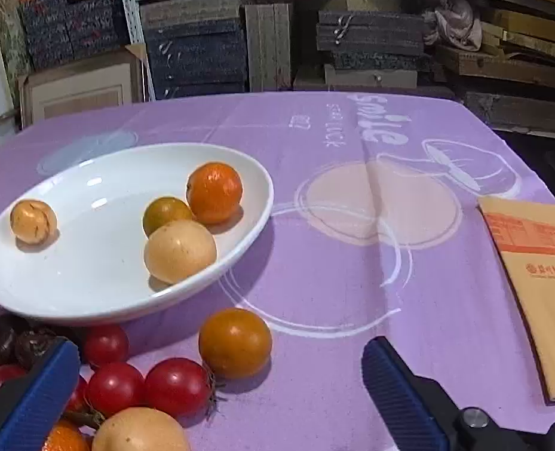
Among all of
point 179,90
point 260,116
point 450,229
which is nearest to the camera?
point 450,229

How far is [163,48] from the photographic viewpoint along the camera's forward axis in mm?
1289

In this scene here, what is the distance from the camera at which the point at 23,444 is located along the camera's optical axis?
0.192ft

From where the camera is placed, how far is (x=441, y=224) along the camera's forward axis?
0.31 metres

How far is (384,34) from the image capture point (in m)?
1.18

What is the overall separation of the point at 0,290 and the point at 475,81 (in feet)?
4.80

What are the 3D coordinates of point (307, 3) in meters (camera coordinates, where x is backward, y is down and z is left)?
(-1.249, -0.867, -0.151)

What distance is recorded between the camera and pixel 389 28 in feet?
3.84

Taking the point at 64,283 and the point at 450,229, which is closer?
the point at 64,283

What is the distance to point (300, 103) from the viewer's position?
612 millimetres

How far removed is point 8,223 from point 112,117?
0.43 meters

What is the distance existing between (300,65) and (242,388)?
4.543ft

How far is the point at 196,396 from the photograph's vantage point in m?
0.16

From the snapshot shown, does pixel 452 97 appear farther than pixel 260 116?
Yes

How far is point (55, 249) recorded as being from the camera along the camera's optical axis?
0.28m

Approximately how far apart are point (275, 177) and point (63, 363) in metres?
0.32

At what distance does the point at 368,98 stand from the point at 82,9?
4.459 ft

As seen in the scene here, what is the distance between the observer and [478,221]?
30.7 cm

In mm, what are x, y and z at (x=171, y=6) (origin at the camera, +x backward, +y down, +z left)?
(-1201, -859, 375)

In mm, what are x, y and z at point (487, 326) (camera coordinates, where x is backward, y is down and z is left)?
(-211, 64, -144)

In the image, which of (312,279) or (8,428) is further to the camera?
(312,279)

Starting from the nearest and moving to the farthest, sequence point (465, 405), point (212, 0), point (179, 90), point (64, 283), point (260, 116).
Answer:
point (465, 405) < point (64, 283) < point (260, 116) < point (212, 0) < point (179, 90)

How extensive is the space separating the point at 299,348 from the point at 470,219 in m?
0.21
